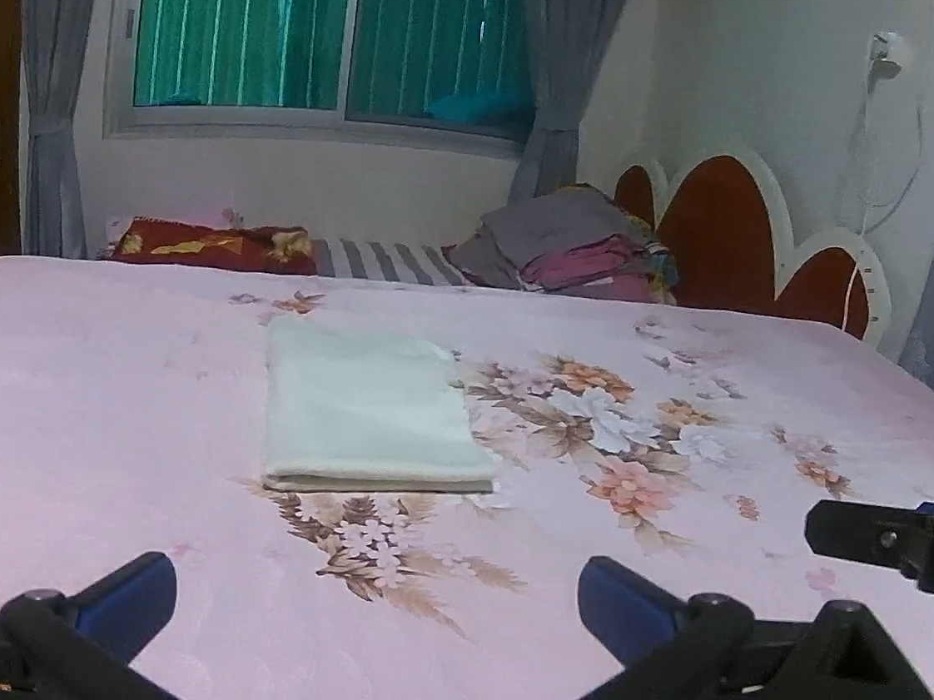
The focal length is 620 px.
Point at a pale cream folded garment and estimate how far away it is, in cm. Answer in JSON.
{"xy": [371, 414], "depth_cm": 51.1}
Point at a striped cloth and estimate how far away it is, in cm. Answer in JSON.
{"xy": [386, 259], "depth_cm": 209.8}
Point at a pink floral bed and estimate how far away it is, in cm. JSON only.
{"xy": [22, 430], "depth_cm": 46.0}
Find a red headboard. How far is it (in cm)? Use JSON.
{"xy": [720, 240], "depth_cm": 167.3}
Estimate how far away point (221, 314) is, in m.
0.733
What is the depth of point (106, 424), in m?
0.489
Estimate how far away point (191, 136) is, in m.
2.011
